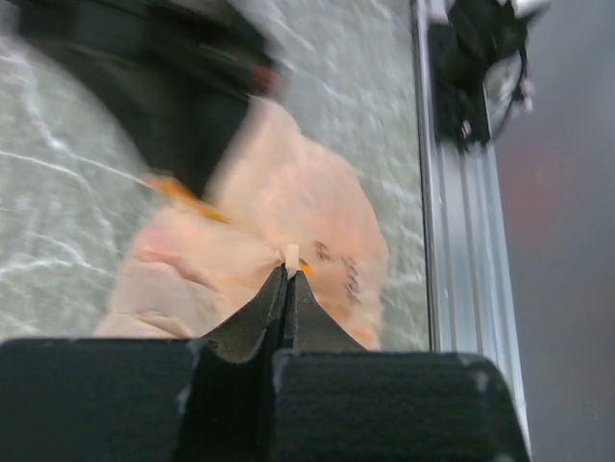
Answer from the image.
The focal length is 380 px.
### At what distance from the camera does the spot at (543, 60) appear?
21.1 inches

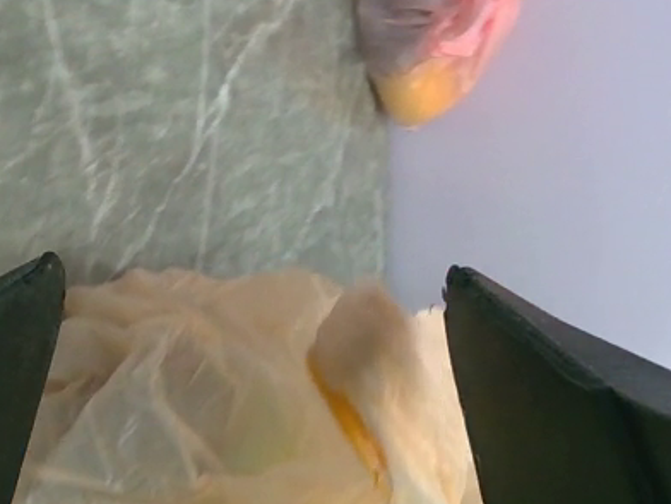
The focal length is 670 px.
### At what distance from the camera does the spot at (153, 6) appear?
14.8 inches

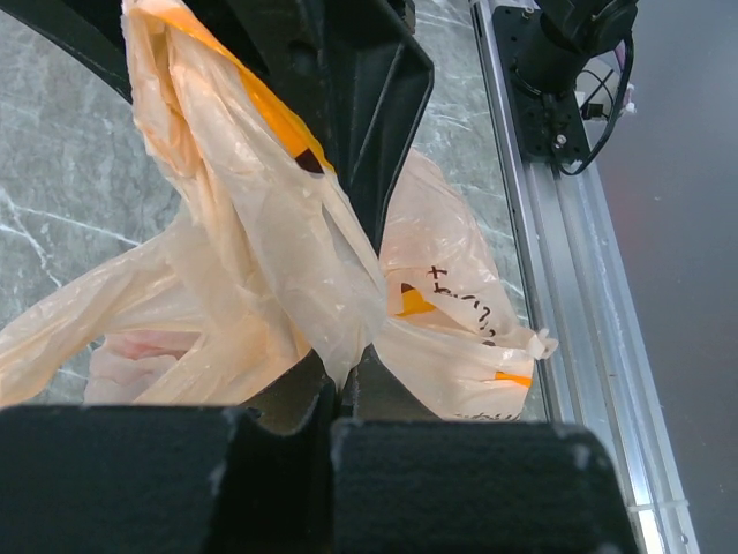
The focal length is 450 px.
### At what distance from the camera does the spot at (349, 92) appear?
5.2 inches

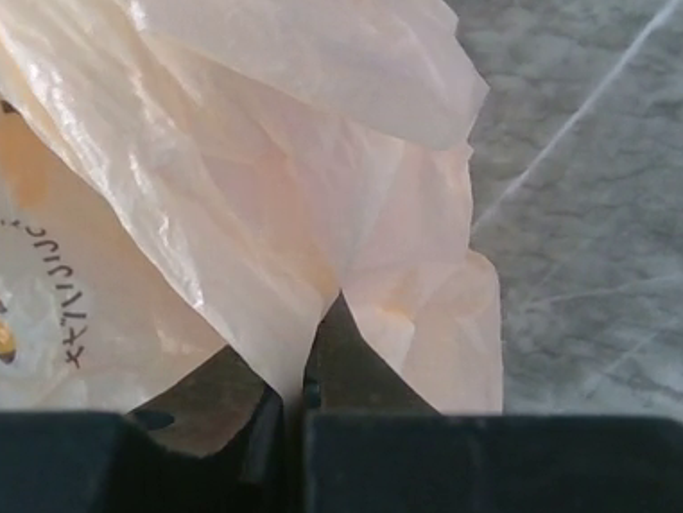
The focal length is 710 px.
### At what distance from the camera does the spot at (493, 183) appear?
11.0 inches

